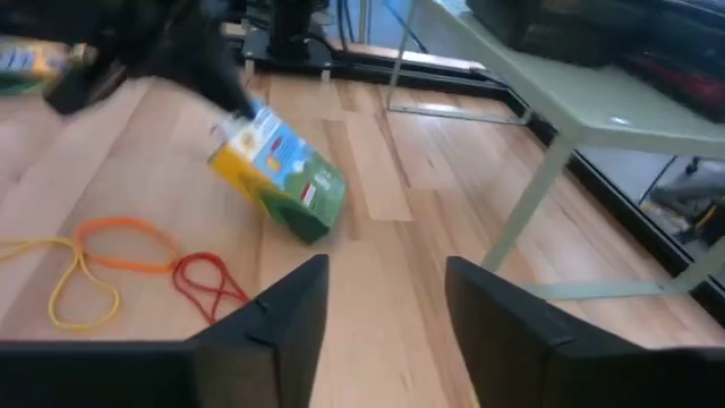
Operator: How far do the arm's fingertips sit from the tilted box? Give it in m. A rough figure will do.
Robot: The straight-line distance between the gripper tips and the tilted box is 0.18 meters.
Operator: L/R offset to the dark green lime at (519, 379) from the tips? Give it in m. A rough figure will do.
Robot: There isn't a dark green lime in this view.
